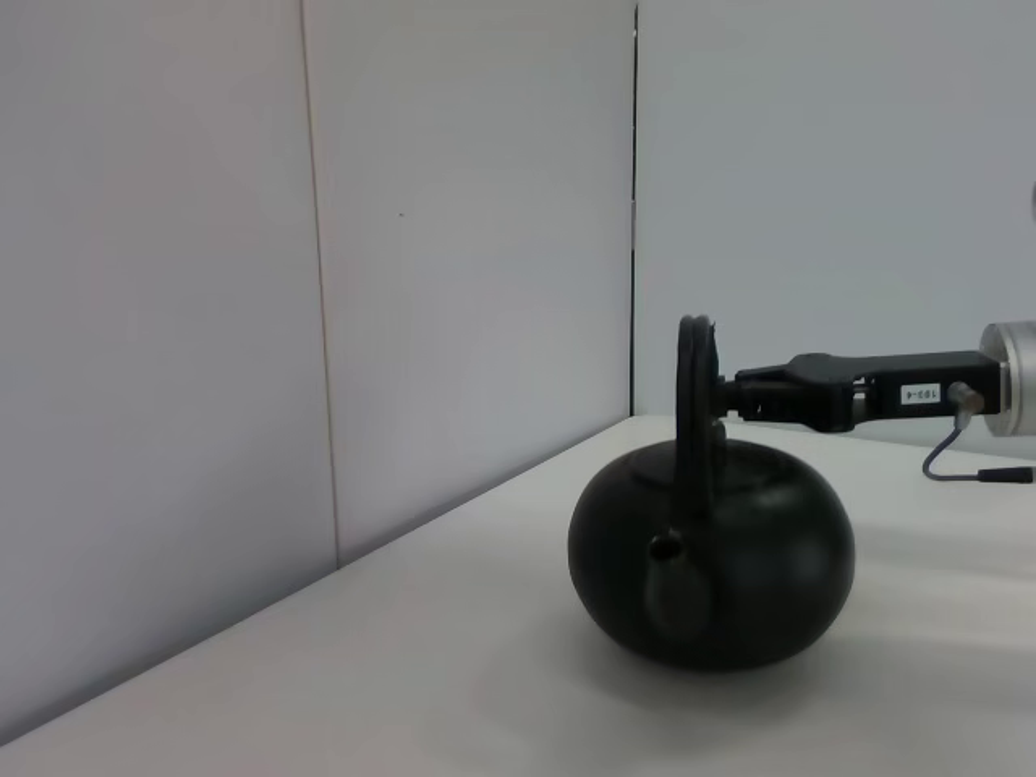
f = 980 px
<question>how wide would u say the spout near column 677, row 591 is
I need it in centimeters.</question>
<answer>2.8 cm.</answer>
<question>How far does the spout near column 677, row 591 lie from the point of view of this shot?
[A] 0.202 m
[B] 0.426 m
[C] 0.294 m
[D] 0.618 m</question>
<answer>[B] 0.426 m</answer>
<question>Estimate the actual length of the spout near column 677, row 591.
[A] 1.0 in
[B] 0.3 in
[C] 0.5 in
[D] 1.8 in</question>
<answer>[D] 1.8 in</answer>
